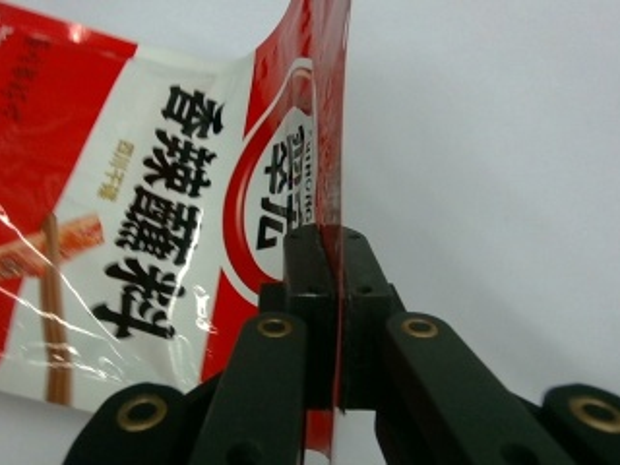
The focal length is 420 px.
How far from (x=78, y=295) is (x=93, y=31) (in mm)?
119

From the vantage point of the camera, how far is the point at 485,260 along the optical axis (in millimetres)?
170

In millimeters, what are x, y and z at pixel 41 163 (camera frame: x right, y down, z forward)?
(-97, -25, 145)

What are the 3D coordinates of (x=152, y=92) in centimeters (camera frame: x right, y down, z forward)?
(-6.5, -5.8, 17.0)

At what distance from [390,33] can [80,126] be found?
0.160 meters

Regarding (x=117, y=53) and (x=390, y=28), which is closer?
(x=117, y=53)

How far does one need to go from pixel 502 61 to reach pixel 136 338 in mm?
222

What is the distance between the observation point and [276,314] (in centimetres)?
7.6

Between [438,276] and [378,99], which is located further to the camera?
[378,99]

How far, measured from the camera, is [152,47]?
18.9 cm

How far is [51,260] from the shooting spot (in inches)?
5.21

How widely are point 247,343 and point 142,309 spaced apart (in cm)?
8.2

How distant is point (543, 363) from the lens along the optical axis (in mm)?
155

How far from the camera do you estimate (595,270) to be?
176 mm

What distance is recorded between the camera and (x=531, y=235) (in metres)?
0.179

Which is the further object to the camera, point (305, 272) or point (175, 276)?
point (175, 276)

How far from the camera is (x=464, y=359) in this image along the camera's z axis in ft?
0.210

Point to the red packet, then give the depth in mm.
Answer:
(70, 194), 142 mm
